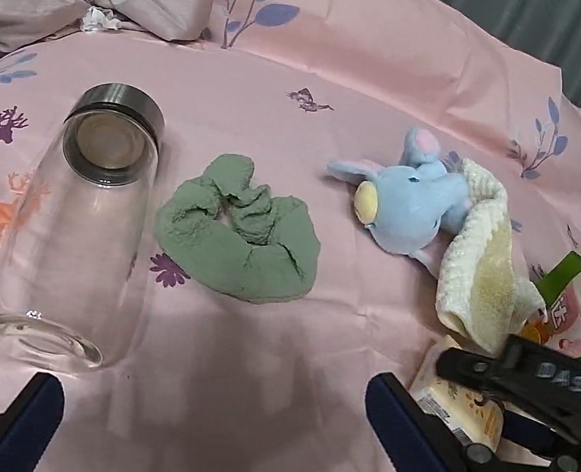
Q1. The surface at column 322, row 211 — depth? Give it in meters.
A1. 0.281

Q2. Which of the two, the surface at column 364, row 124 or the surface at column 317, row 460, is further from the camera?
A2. surface at column 364, row 124

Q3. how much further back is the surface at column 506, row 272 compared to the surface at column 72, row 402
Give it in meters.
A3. 0.126

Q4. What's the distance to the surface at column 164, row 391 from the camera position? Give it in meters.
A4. 0.152

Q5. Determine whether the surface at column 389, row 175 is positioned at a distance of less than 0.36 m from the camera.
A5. Yep.

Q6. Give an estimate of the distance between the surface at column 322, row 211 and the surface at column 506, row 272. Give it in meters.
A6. 0.159

